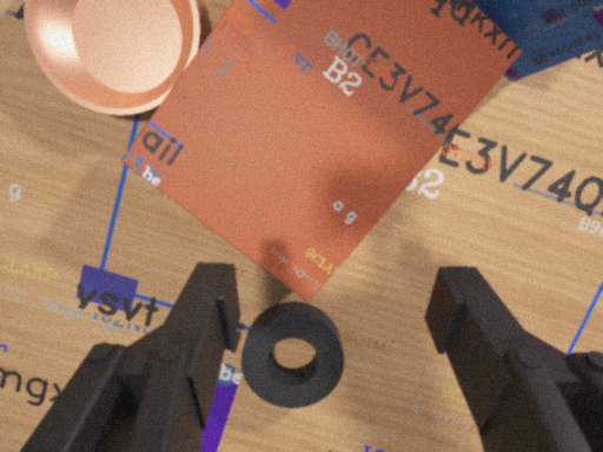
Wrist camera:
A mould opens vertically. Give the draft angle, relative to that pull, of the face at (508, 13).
0 deg
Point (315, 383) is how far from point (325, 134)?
15 cm
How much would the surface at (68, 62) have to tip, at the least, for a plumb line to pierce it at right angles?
50 deg
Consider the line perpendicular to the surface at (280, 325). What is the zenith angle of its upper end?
0 deg
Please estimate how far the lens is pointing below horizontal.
80 deg
